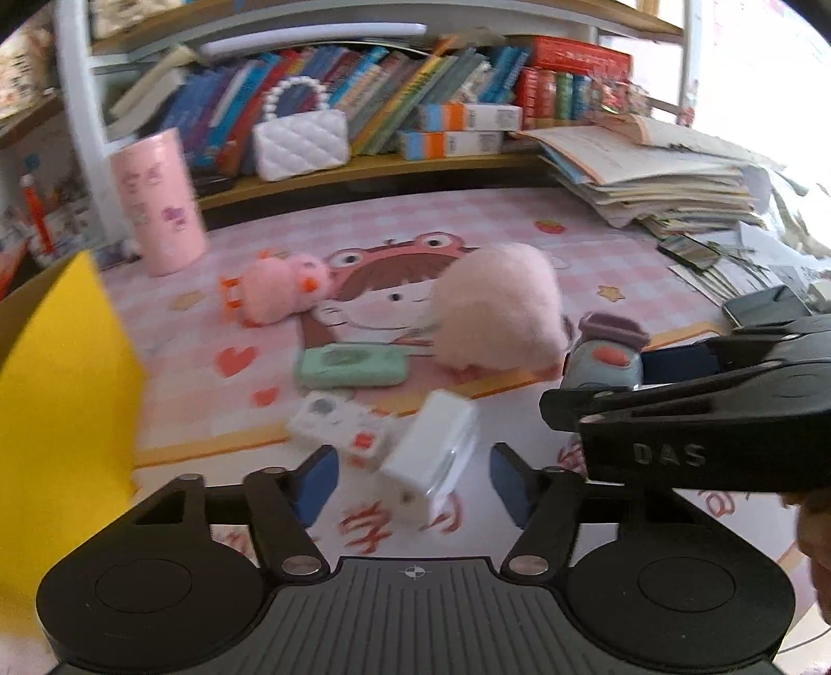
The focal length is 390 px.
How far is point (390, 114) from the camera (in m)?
0.482
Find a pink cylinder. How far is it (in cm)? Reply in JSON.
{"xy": [157, 195], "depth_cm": 31.7}
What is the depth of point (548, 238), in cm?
39.5
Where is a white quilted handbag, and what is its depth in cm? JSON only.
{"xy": [298, 144], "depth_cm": 43.4}
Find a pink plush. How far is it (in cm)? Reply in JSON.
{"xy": [497, 303], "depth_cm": 19.5}
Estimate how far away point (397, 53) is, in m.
0.434
